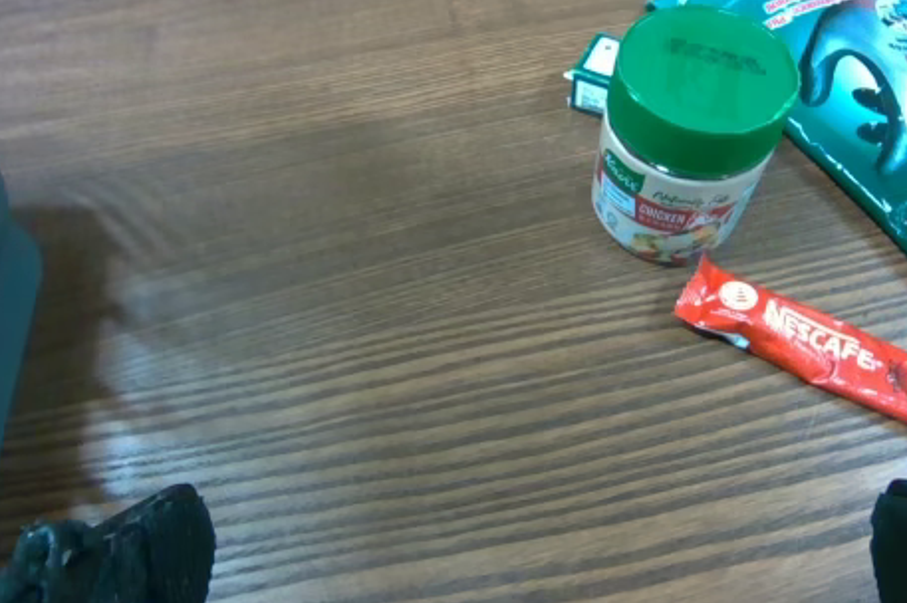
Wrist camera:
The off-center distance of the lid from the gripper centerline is 55 mm to the right.
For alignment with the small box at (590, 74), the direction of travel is right.
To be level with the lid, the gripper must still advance 161 mm.
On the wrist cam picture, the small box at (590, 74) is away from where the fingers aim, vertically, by 30 mm up.
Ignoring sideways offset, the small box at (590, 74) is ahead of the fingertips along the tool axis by 250 mm.
